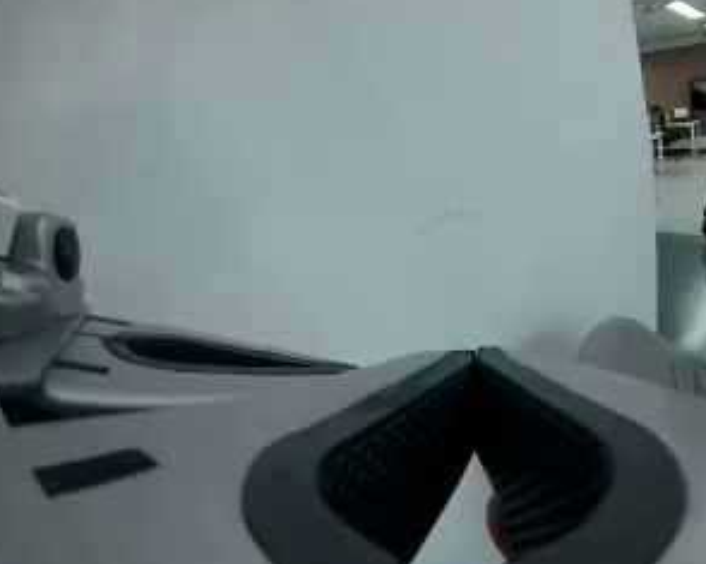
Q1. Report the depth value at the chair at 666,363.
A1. 54.4cm

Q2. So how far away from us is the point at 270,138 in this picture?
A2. 39.7cm

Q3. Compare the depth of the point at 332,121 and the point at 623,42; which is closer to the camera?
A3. the point at 332,121

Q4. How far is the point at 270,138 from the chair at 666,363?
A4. 77.1cm

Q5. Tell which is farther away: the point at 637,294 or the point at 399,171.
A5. the point at 637,294

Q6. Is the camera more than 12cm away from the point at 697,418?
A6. no

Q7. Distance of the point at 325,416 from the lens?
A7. 8.6cm

